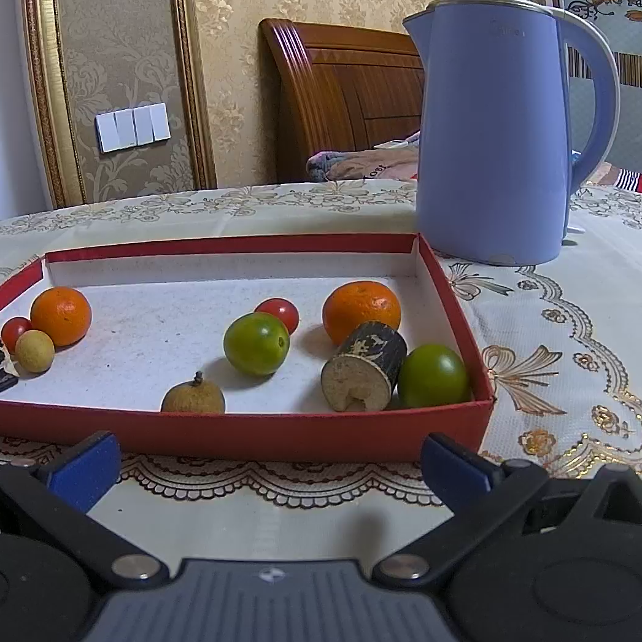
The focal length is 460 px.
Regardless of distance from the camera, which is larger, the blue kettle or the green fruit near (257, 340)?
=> The blue kettle
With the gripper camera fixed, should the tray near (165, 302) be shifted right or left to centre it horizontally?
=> Right
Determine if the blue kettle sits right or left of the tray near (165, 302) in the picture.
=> Right
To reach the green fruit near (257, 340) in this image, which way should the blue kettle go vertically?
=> Down
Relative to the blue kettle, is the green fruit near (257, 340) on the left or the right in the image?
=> Left
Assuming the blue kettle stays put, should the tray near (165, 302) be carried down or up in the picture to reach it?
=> Up
